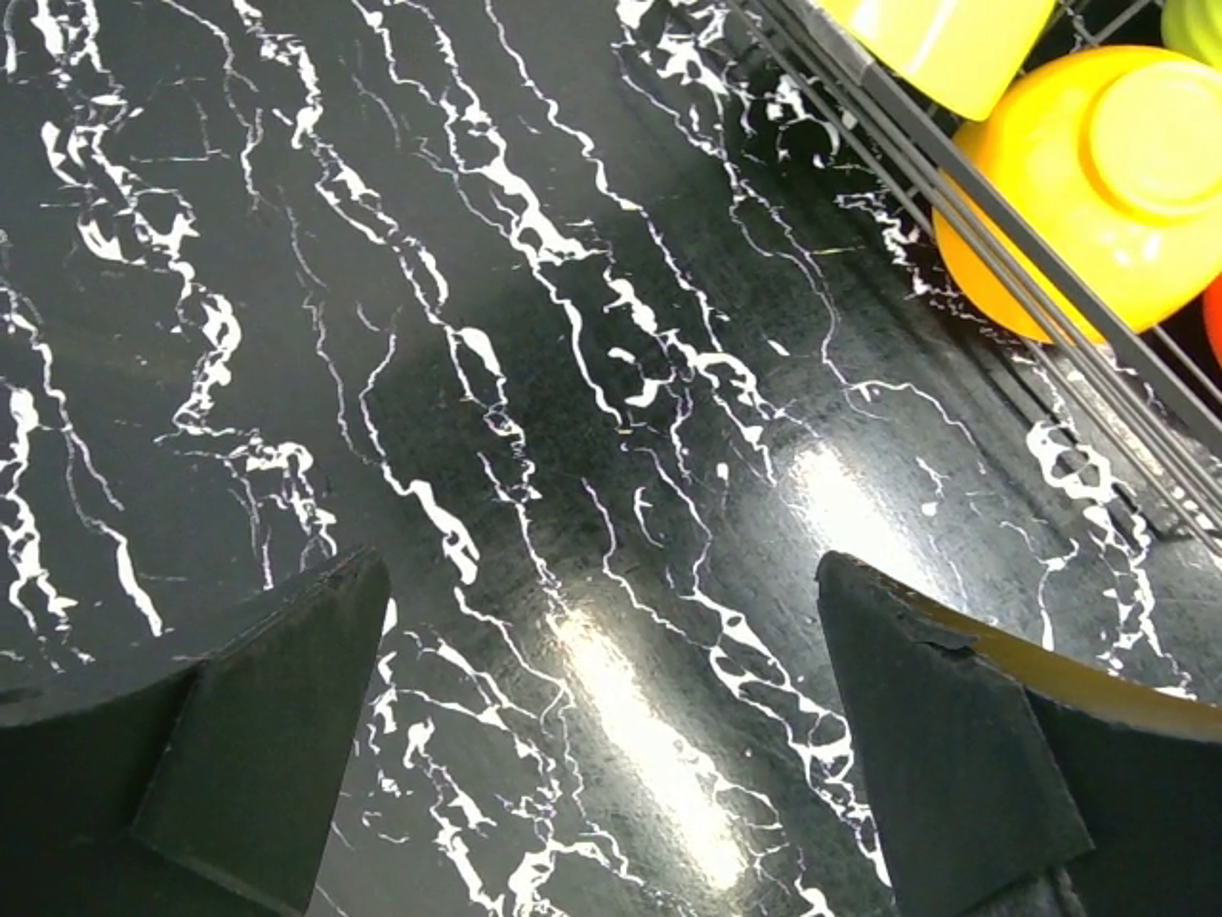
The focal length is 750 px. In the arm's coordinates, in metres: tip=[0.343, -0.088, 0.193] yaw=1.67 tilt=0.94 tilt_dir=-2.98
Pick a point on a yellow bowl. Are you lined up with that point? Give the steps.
Yellow bowl: pixel (961, 48)
Where the gripper would land if it went straight down: (640, 537)
Error right in the image: about 0.104 m
Error up in the image: about 0.158 m
Image right, in the arm's axes = (cos(yaw), sin(yaw)) = (cos(1.67), sin(1.67)) = (-0.099, 0.995)
Image up, in the arm's axes = (-sin(yaw), cos(yaw)) = (-0.995, -0.099)
Move = error right * image right + error up * image up = 0.104 * (-0.099, 0.995) + 0.158 * (-0.995, -0.099) = (-0.168, 0.088) m
New position = tip + move = (0.343, -0.088) + (-0.168, 0.088) = (0.175, 0.000) m
Length of the move = sqrt((-0.168)^2 + 0.088^2) = 0.190 m
Lined up (within 0.02 m)? 0.190 >= 0.02, so no
